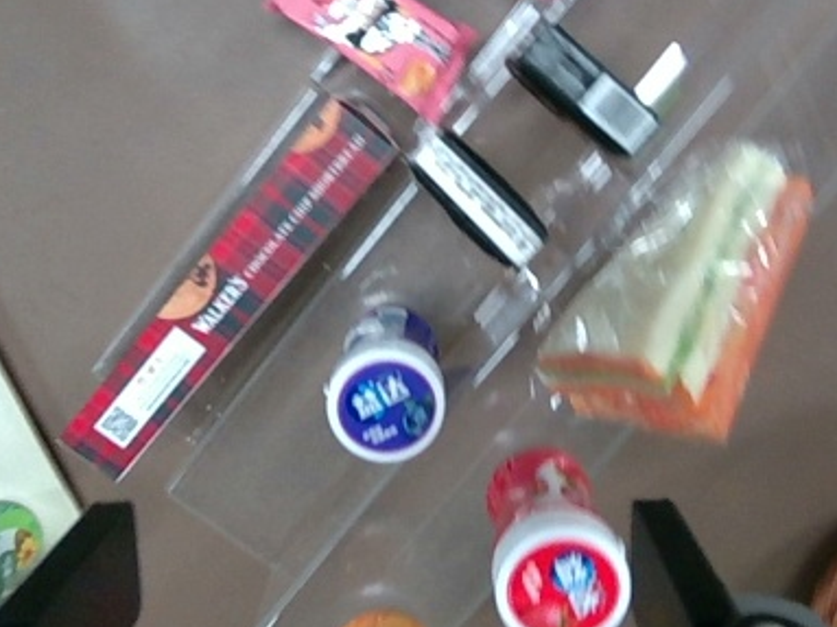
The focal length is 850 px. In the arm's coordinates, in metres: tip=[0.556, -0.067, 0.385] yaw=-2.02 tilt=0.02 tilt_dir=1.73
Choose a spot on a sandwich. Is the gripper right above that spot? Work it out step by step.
Sandwich: pixel (689, 313)
Spot straight below the gripper: (440, 221)
Offset right in the image ≈ 0.099 m
Offset up in the image ≈ -0.007 m
Image right, in the arm's axes = (cos(yaw), sin(yaw)) = (cos(-2.02), sin(-2.02)) = (-0.434, -0.901)
Image up, in the arm's axes = (-sin(yaw), cos(yaw)) = (0.901, -0.434)
Move = offset right × image right + offset up × image up = 0.099 × (-0.434, -0.901) + (-0.007) × (0.901, -0.434) = (-0.049, -0.086) m
Target = tip + move = (0.556, -0.067) + (-0.049, -0.086) = (0.507, -0.153) m
Distance to move = √((-0.049)² + (-0.086)²) = 0.099 m
Lined up (within 0.02 m)? 0.099 ≥ 0.02, so no
